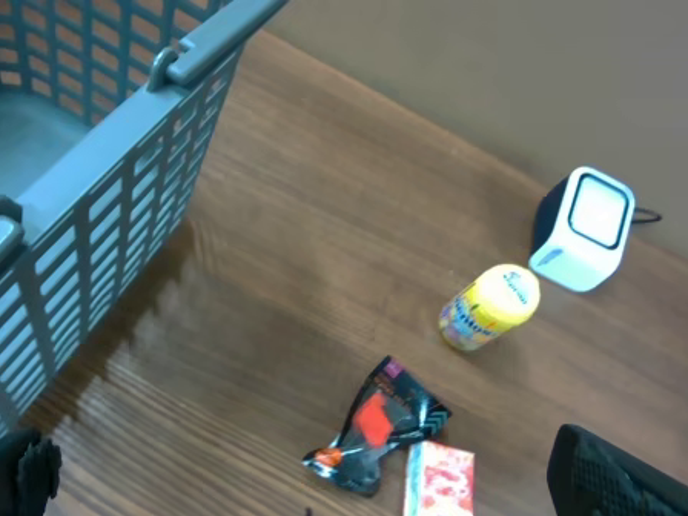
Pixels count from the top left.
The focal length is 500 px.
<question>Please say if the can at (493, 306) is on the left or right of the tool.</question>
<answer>Right</answer>
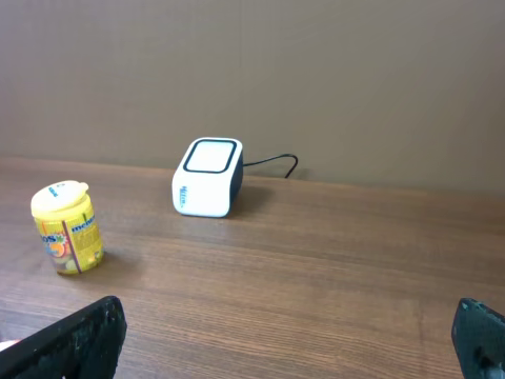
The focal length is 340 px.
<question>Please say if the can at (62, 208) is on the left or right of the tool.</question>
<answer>Left</answer>
